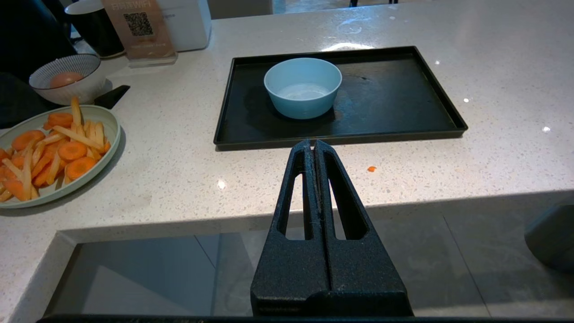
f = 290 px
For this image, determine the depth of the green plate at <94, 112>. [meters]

About 0.463 m.

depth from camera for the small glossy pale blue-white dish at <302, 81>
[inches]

I'd say 19.7 in.

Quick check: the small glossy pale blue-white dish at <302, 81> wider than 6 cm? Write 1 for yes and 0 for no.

1

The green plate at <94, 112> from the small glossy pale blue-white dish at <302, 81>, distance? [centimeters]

Approximately 34.1 cm.

